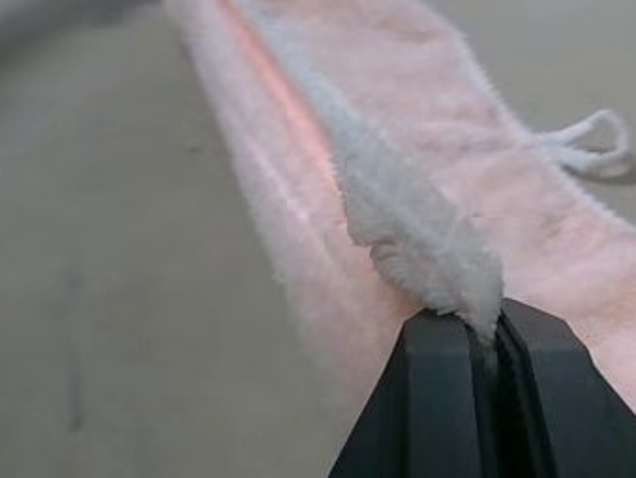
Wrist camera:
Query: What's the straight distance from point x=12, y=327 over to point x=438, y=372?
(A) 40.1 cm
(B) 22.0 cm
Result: (B) 22.0 cm
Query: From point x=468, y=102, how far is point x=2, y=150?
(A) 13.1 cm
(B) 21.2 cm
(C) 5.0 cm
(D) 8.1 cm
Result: (B) 21.2 cm
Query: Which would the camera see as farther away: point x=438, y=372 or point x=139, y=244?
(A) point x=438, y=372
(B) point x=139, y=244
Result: (B) point x=139, y=244
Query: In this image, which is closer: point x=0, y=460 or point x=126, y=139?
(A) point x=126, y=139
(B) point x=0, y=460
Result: (B) point x=0, y=460
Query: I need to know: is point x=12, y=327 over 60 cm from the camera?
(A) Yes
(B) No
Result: (B) No
